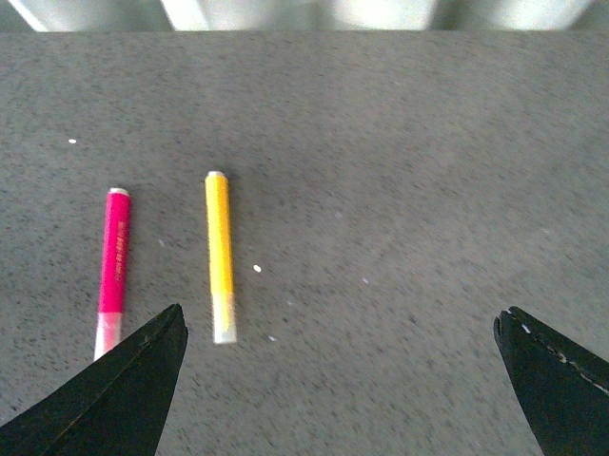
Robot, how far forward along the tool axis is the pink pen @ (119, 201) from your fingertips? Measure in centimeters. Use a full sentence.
The axial distance from the jaws to the pink pen @ (119, 201) is 19.7 centimeters.

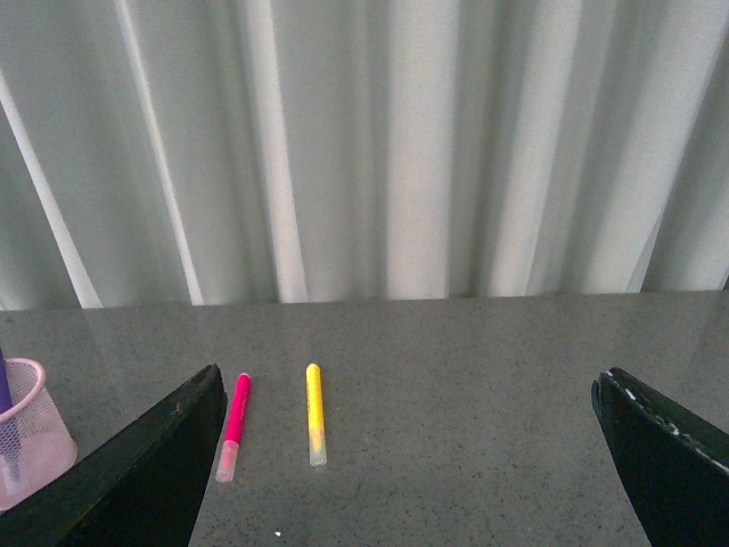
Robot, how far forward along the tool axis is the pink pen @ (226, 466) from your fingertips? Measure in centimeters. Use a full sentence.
The axial distance from the jaws to the pink pen @ (226, 466) is 19.3 centimeters.

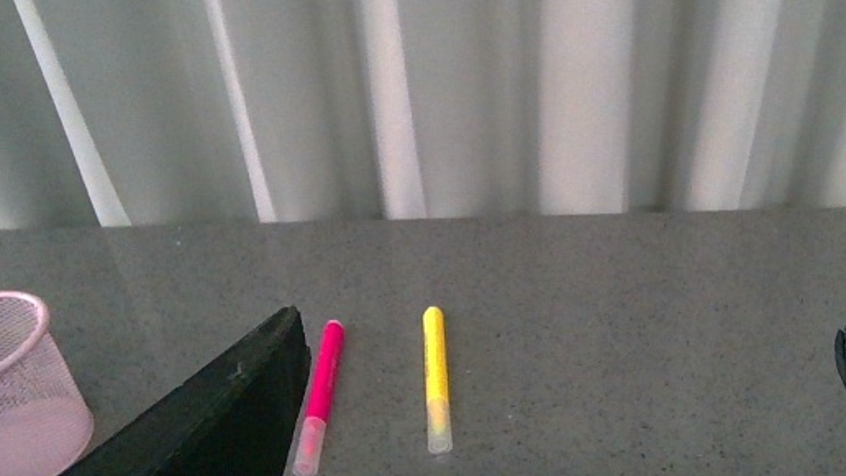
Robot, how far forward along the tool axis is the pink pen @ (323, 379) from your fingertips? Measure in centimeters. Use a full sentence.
The axial distance from the jaws to the pink pen @ (323, 379) is 25.2 centimeters.

